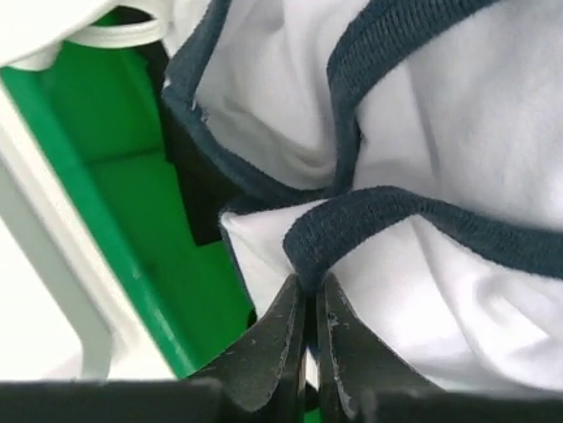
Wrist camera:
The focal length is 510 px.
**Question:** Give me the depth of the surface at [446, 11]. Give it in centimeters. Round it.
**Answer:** about 10 centimeters

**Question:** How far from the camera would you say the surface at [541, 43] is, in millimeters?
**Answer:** about 100 millimeters

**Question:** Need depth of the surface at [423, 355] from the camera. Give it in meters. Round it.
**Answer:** about 0.15 meters

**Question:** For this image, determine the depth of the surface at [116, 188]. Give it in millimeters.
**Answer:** about 180 millimeters

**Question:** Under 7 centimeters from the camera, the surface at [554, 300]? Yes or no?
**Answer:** no

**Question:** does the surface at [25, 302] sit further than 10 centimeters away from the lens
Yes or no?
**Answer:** yes

